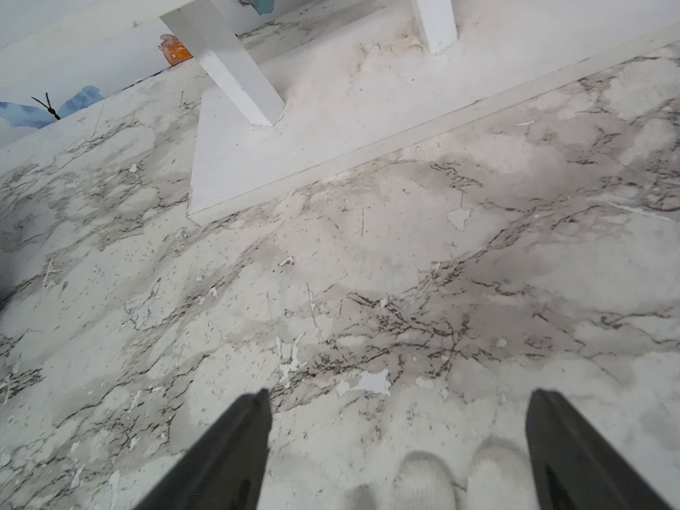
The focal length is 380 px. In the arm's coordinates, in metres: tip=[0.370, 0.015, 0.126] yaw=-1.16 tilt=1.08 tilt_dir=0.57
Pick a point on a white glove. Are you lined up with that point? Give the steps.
White glove: at (423, 487)
Going straight down, the gripper lands at: (458, 449)
Error right in the image ~ -0.017 m
Error up in the image ~ -0.016 m
Image right, in the arm's axes = (cos(yaw), sin(yaw)) = (cos(-1.16), sin(-1.16)) = (0.399, -0.917)
Image up, in the arm's axes = (-sin(yaw), cos(yaw)) = (0.917, 0.399)
Move = error right * image right + error up * image up = -0.017 * (0.399, -0.917) + (-0.016) * (0.917, 0.399) = (-0.021, 0.009) m
Goal = tip + move = (0.370, 0.015) + (-0.021, 0.009) = (0.349, 0.024) m
Length of the move = sqrt((-0.021)**2 + 0.009**2) = 0.023 m
Lined up (within 0.02 m)? 0.023 >= 0.02, so no
